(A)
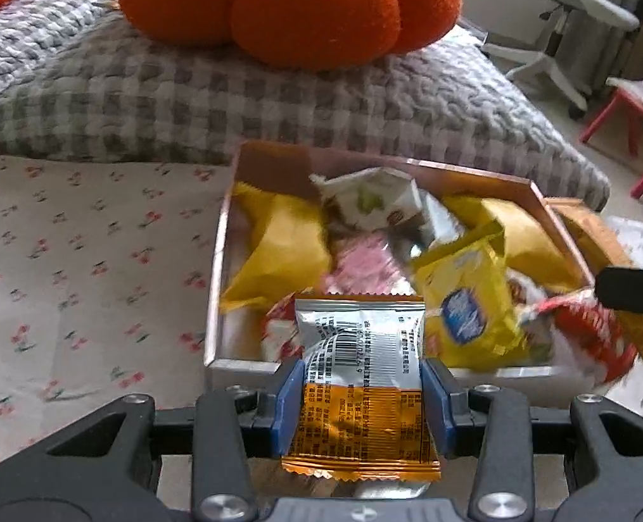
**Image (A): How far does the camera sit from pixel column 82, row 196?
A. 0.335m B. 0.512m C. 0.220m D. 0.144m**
A. 0.335m

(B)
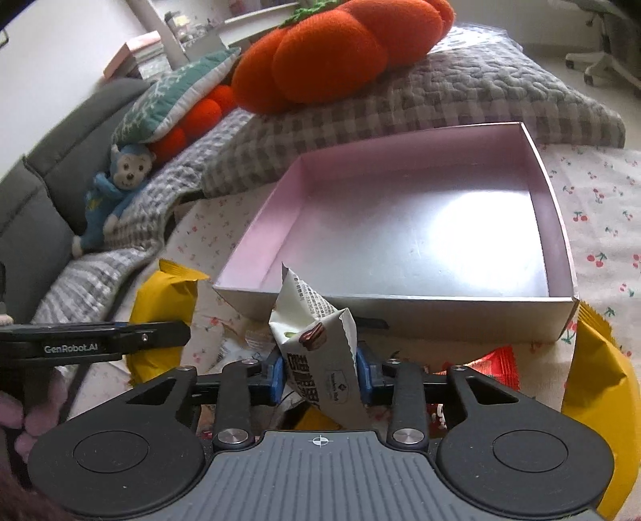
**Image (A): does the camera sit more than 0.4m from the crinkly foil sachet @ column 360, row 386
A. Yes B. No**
B. No

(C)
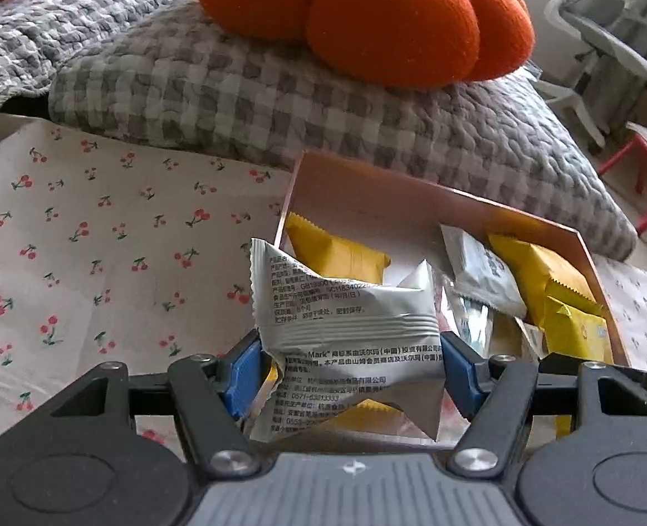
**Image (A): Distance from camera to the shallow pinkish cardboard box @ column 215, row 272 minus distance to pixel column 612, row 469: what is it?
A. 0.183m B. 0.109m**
A. 0.183m

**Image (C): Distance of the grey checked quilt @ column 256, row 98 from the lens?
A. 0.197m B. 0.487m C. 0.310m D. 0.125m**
C. 0.310m

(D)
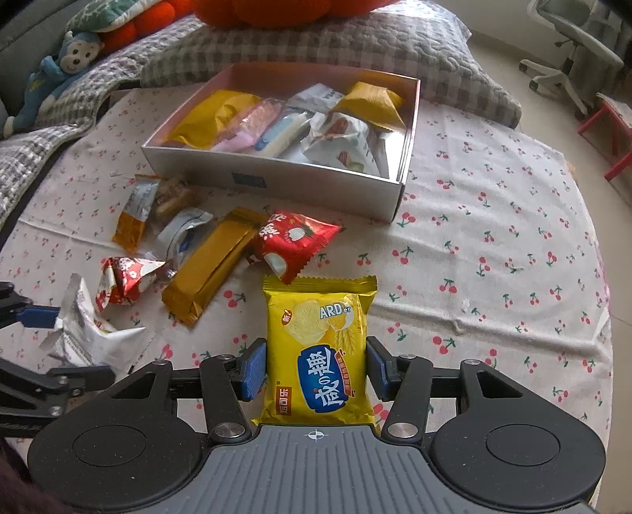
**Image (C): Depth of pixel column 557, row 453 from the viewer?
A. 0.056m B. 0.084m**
A. 0.056m

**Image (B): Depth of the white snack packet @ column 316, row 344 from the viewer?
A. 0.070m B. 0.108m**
B. 0.108m

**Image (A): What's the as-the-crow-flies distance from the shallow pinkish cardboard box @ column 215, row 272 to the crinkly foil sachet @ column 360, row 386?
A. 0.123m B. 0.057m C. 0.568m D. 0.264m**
A. 0.123m

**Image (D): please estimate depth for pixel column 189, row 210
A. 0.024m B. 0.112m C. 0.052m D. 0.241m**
D. 0.241m

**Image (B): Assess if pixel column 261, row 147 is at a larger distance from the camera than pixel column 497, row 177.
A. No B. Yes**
B. Yes

